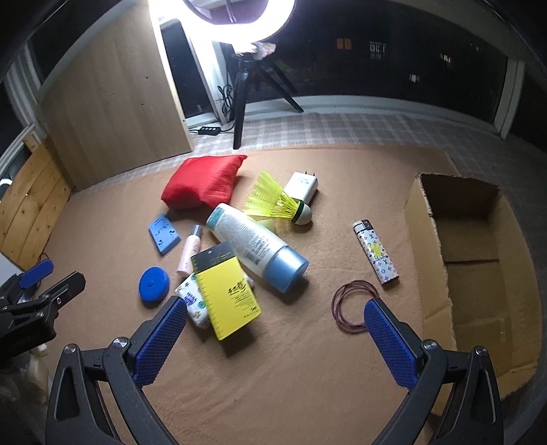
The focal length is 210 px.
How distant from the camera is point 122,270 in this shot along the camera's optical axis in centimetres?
27.5

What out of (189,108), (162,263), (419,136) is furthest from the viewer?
(189,108)

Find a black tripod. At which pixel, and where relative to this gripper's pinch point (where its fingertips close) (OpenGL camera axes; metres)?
(241,102), offset (-0.065, 0.290, -0.207)

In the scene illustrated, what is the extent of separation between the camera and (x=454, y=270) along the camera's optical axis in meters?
0.180

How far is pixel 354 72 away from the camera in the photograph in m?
0.364

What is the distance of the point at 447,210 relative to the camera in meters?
0.217

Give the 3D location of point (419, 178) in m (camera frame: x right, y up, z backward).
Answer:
(0.159, 0.064, -0.185)

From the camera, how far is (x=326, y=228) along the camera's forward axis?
25.2 cm

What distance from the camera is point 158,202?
0.343 meters

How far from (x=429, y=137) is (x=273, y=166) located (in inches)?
13.91

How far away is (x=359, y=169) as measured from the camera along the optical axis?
29.6 centimetres

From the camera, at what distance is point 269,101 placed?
0.448m

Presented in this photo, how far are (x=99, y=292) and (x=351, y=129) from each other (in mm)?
567

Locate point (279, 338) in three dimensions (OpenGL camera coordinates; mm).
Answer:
(4, -102, -194)

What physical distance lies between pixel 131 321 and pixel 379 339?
296 millimetres

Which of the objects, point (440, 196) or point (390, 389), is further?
point (440, 196)

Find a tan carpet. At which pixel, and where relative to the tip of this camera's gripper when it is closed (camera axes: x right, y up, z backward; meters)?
[273, 376], offset (-0.002, -0.100, -0.044)

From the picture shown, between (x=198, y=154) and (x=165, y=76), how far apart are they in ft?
0.641

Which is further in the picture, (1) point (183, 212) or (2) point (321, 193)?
(1) point (183, 212)
